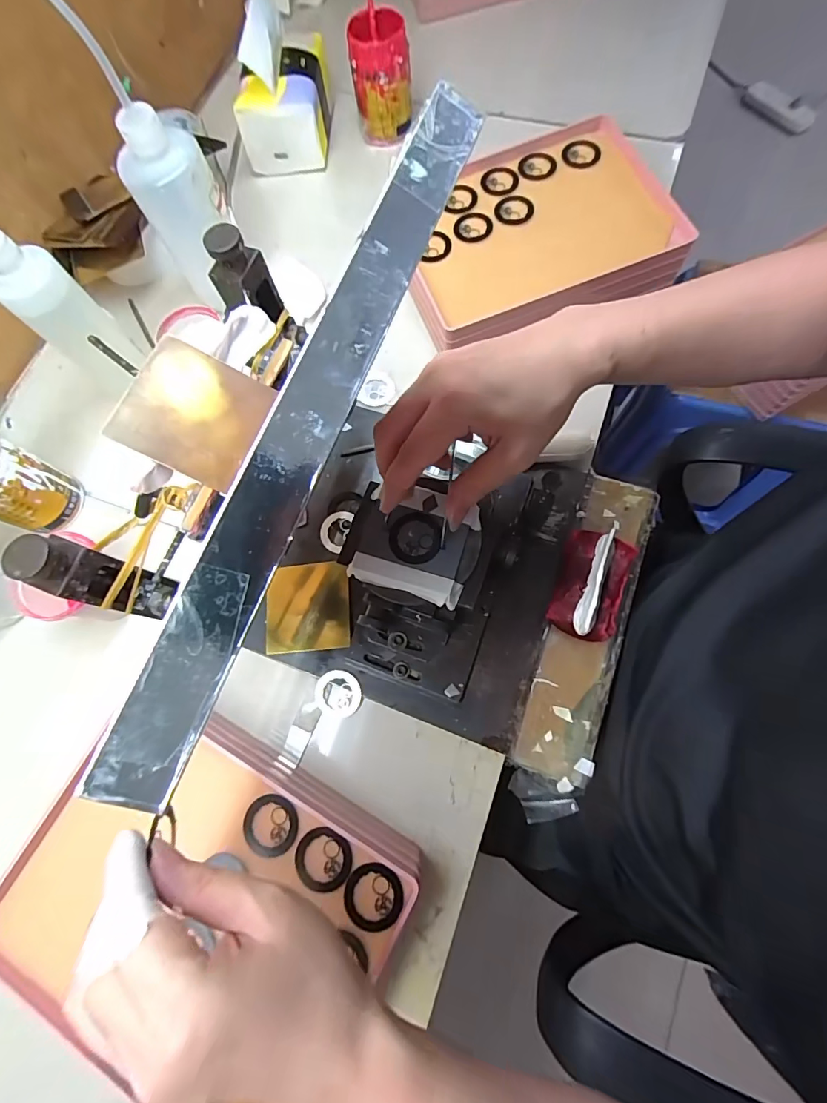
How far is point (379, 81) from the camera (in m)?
0.48
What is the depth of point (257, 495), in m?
0.12
